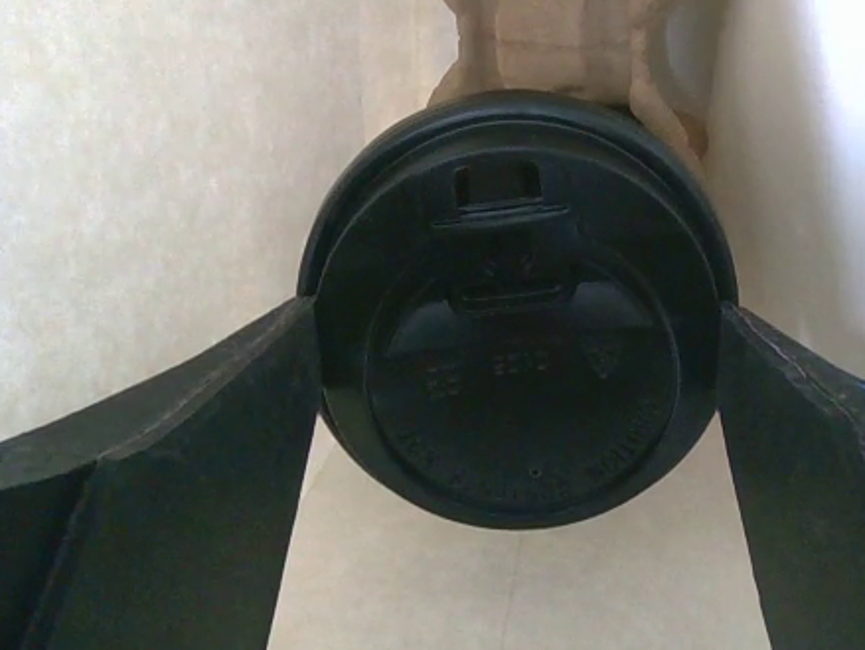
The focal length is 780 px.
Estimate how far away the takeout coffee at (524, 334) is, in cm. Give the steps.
Real size ≈ 8.5 cm
Opposite edges: (485, 98), (556, 525)
Apparent size = √((556 − 485)² + (525 − 98)²) = 433 px
Depth = focal length × real size ÷ apparent size = 780 × 8.5 ÷ 433 = 15.3 cm
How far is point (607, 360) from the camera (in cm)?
14.4
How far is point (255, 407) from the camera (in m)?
0.109
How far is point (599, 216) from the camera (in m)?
0.137
